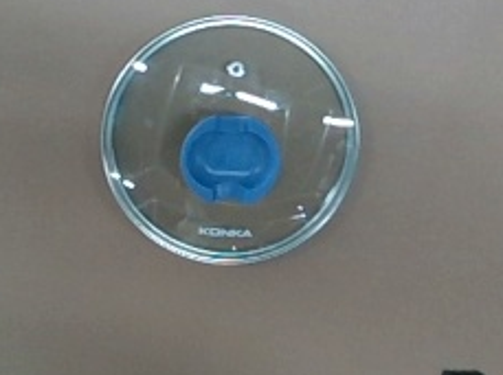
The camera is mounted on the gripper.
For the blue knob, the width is 61 mm.
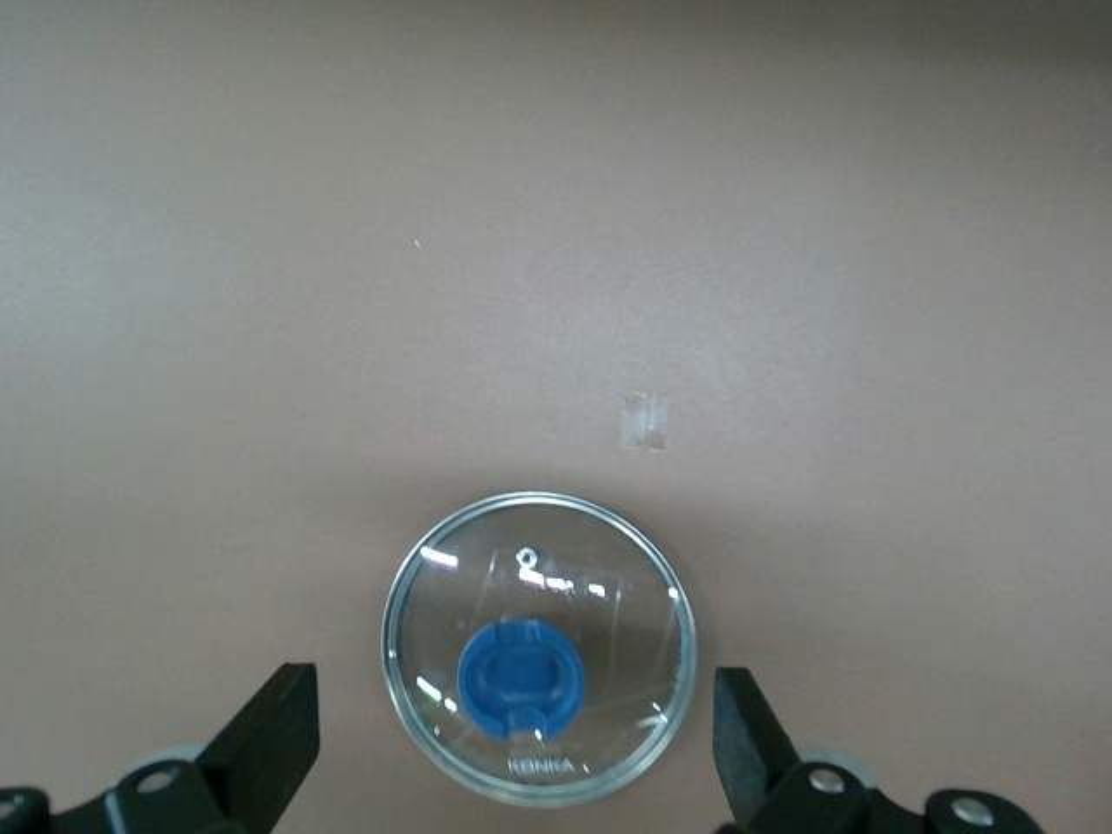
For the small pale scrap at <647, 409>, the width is 23 mm.
